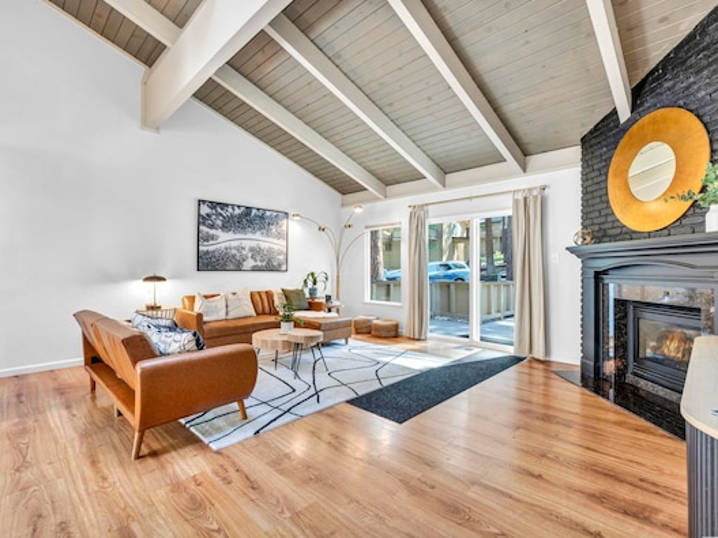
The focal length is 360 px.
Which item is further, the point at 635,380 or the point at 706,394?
the point at 635,380

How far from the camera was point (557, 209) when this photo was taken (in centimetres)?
472

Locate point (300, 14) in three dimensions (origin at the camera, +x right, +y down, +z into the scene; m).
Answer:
(-0.59, -2.53, 3.60)

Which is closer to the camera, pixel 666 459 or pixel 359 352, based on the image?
pixel 666 459

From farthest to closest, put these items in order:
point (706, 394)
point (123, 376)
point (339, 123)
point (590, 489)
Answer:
1. point (339, 123)
2. point (123, 376)
3. point (590, 489)
4. point (706, 394)

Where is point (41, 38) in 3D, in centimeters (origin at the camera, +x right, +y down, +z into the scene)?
(-358, -259, 399)

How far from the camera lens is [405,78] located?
411 centimetres

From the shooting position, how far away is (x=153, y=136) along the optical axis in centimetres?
482

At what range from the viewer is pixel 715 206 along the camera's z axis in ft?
8.62

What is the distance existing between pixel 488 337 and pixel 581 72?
370cm

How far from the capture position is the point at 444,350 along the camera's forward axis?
5.19 metres

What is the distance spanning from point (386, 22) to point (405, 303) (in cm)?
415

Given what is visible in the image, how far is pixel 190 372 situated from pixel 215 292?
346 cm

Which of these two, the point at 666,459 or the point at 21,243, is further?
the point at 21,243

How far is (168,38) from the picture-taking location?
3.97 metres

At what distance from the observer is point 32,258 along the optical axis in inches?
155

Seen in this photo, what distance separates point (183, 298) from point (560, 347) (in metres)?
5.04

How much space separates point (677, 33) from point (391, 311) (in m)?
4.88

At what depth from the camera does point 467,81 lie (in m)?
3.82

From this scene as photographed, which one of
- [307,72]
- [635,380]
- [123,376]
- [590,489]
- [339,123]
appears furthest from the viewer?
[339,123]

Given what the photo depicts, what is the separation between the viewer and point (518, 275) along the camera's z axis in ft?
16.2

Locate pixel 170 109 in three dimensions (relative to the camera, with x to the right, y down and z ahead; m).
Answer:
(-2.25, -1.90, 4.28)

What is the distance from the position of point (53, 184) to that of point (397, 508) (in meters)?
4.80
